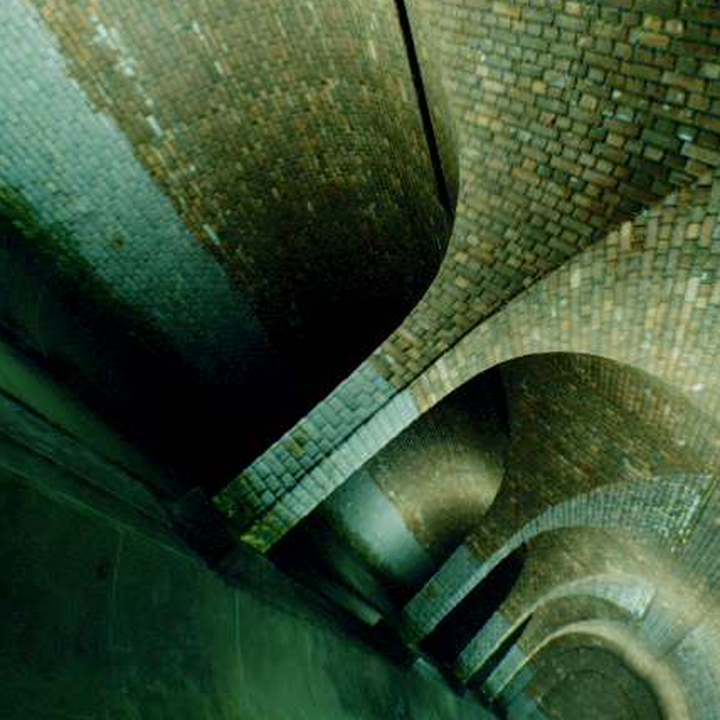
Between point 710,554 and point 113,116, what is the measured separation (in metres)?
9.78

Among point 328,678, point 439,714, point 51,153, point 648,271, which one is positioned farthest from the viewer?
point 439,714

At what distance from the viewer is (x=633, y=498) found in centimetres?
757

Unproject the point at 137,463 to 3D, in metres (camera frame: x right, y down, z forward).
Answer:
(-2.46, 1.17, 6.51)

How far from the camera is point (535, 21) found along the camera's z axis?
3.91 meters

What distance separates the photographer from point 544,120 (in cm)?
410

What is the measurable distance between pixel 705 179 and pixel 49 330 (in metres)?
6.96

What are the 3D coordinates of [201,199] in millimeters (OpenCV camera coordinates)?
(-2139, -2241, 7831)

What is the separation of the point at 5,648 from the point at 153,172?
6342 mm

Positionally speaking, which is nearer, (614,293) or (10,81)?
(614,293)

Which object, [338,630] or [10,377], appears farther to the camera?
[338,630]

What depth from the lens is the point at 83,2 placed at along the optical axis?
19.7ft

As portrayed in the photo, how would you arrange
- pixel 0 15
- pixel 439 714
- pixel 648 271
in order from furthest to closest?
pixel 439 714, pixel 0 15, pixel 648 271

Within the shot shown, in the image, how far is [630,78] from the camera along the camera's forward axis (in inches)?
137

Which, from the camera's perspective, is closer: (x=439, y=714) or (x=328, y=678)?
(x=328, y=678)

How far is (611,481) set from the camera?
732 centimetres

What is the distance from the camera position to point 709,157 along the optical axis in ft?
10.6

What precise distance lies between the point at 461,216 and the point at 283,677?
3.99 meters

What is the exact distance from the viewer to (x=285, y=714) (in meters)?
3.87

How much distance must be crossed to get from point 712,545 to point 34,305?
9319 mm

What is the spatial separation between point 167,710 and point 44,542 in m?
1.02

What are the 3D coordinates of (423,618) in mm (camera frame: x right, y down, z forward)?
(982, 3810, 7919)

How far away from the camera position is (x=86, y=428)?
19.5 ft
